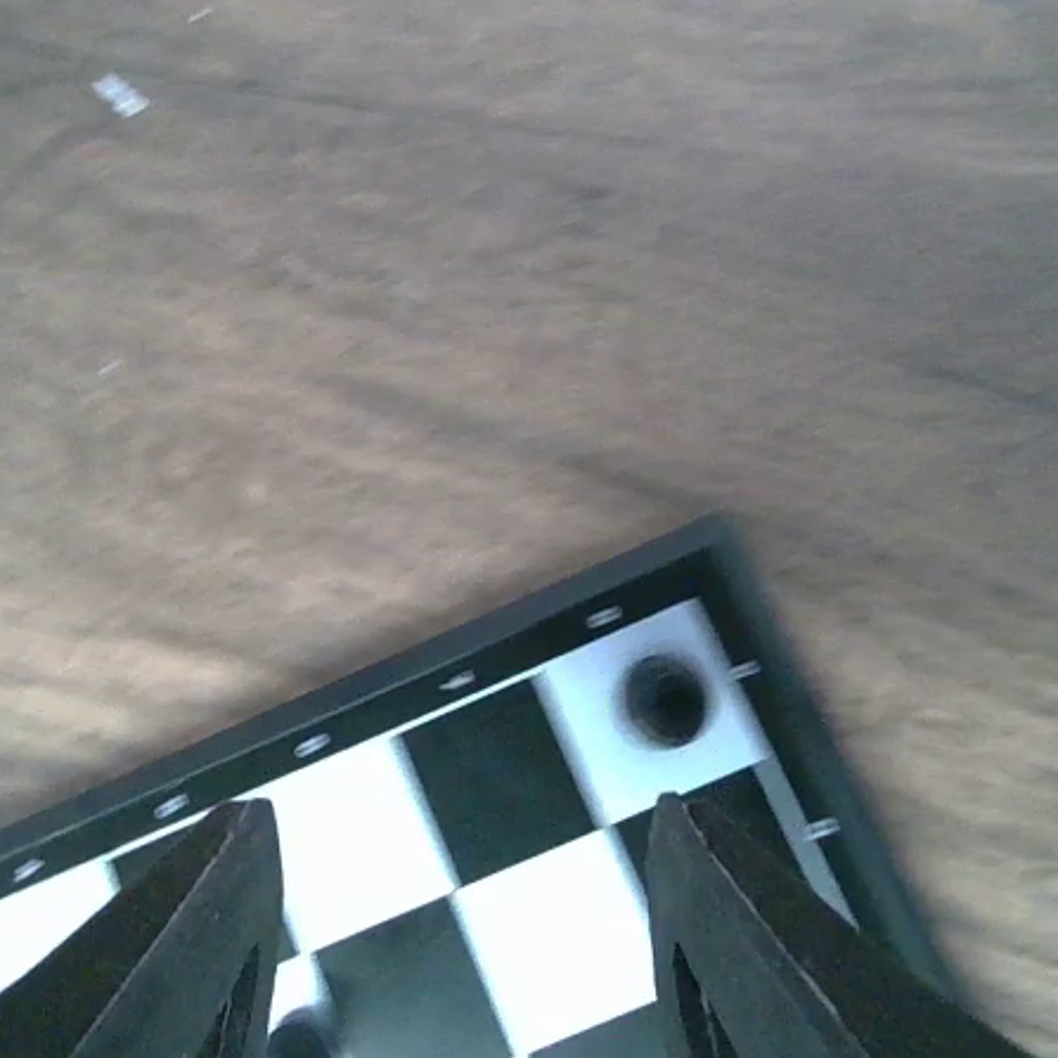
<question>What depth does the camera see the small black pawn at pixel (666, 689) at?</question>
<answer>18cm</answer>
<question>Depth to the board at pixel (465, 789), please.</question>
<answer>18cm</answer>
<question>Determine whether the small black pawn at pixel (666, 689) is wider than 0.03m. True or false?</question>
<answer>false</answer>
